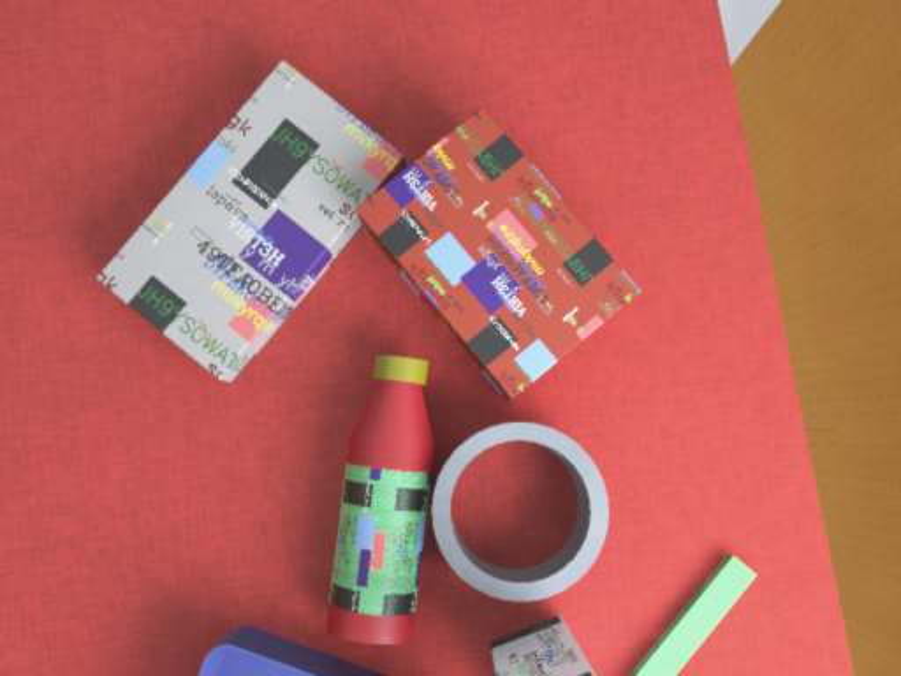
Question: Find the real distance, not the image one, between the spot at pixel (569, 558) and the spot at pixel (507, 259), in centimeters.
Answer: 16.6 centimetres

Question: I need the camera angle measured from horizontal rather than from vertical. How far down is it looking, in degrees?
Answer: 84°

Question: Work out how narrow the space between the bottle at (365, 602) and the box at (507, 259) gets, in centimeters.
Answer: 2.2 centimetres

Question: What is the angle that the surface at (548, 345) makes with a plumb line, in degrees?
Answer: 90°

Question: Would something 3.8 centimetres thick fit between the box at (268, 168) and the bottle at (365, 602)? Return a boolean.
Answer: true

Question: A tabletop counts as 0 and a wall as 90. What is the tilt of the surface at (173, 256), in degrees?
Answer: 0°

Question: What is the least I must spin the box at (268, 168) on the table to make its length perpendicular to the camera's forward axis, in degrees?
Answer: 51°

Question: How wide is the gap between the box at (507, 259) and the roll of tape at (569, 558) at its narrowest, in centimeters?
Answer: 1.3 centimetres

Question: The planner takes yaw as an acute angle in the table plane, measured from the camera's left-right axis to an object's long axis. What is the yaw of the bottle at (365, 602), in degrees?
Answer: 83°

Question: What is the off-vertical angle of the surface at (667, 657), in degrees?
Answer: 89°

